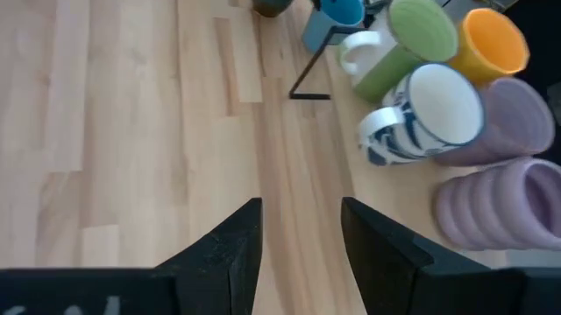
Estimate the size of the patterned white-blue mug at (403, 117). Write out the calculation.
Real size: about 12.4 cm
Edges: (359, 133), (477, 93)
Apparent size = sqrt((477 - 359)^2 + (133 - 93)^2) = 125 px
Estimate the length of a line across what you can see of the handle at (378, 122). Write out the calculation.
Real size: about 4.3 cm
Edges: (358, 135), (400, 109)
Apparent size = sqrt((400 - 358)^2 + (135 - 109)^2) = 49 px
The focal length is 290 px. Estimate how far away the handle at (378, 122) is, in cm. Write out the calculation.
Distance = focal length * real size / apparent size = 290 * 4.3 / 49 = 25.4 cm
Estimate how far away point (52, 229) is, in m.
0.361
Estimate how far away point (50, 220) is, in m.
0.364
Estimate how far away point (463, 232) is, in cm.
31.0
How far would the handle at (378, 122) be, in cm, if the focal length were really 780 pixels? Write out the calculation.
Distance = focal length * real size / apparent size = 780 * 4.3 / 49 = 68.4 cm
